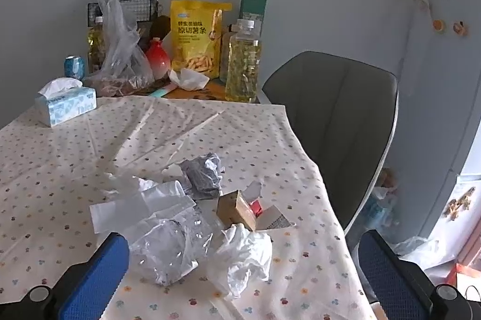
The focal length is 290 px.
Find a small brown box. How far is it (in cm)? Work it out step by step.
Pixel: (233, 209)
Opposite edges: (223, 223), (249, 205)
Apparent size = √((249 - 223)² + (223 - 205)²) = 32 px
Actual size ≈ 3.6 cm
Depth = focal length · actual size / apparent size = 290 · 3.6 / 32 = 32.6 cm
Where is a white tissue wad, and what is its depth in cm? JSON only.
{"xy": [243, 258], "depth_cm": 26.4}
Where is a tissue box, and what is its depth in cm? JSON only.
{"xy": [78, 100], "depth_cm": 58.3}
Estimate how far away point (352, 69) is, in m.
0.88
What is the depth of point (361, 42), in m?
1.15
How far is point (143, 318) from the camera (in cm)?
21.8
